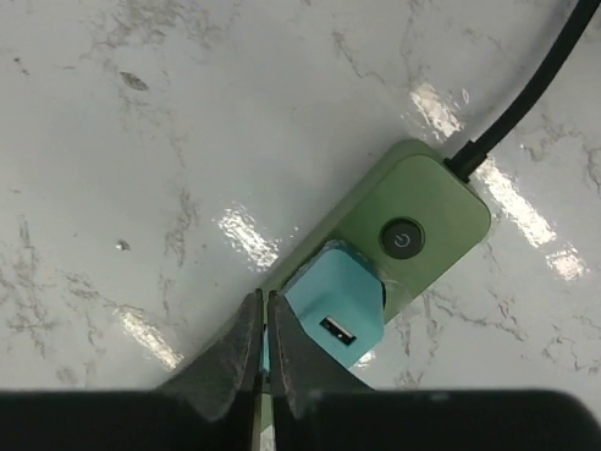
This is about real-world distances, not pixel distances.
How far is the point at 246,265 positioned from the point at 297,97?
0.08m

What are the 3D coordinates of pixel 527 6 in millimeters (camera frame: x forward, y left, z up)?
(186, -85, 82)

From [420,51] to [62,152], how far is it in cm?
16.9

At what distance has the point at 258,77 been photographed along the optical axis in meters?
0.20

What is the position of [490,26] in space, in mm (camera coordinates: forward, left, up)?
(190, -73, 77)

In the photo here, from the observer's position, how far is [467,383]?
240 millimetres

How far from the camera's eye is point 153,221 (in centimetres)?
23.1

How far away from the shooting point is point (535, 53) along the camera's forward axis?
0.19m

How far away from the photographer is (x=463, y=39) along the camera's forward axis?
7.56 inches

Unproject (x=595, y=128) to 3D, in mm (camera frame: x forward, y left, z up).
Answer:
(197, -117, 38)

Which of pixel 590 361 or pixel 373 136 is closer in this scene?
pixel 373 136

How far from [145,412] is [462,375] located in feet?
0.75

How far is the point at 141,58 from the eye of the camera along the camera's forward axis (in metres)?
0.21

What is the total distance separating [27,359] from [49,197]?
105 millimetres

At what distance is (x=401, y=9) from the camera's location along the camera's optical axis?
0.626 ft

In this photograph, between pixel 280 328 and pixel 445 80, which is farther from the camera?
pixel 445 80

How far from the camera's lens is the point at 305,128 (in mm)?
209

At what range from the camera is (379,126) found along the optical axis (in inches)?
8.10

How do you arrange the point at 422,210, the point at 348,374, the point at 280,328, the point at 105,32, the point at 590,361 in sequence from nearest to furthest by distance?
the point at 348,374
the point at 280,328
the point at 422,210
the point at 105,32
the point at 590,361

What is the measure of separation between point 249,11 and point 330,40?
0.116 ft

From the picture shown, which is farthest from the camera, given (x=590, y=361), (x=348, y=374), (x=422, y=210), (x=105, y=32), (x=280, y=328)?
(x=590, y=361)

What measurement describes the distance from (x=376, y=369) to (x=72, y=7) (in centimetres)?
22.1
